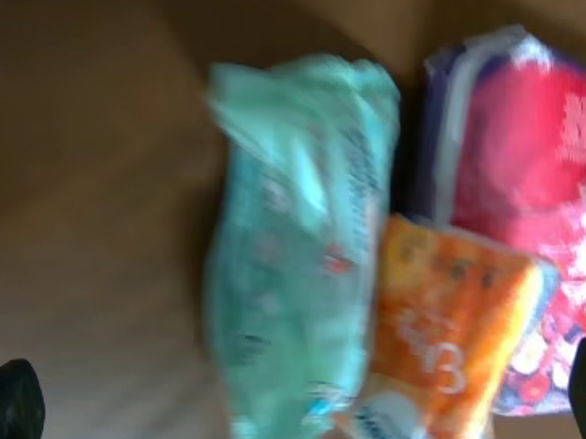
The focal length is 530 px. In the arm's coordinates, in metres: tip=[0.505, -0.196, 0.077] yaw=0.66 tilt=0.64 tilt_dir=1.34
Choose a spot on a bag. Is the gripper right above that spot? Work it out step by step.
Bag: pixel (305, 115)
Where the gripper would land: (165, 306)
Error right in the image ≈ 0.026 m
Error up in the image ≈ 0.056 m
Image right, in the arm's axes = (cos(yaw), sin(yaw)) = (cos(0.66), sin(0.66)) = (0.790, 0.613)
Image up, in the arm's axes = (-sin(yaw), cos(yaw)) = (-0.613, 0.790)
Move = error right * image right + error up * image up = 0.026 * (0.790, 0.613) + 0.056 * (-0.613, 0.790) = (-0.014, 0.060) m
Goal = tip + move = (0.505, -0.196) + (-0.014, 0.060) = (0.491, -0.136) m
Length of the move = sqrt((-0.014)^2 + 0.060^2) = 0.062 m
Lined up (within 0.02 m)? 0.062 >= 0.02, so no
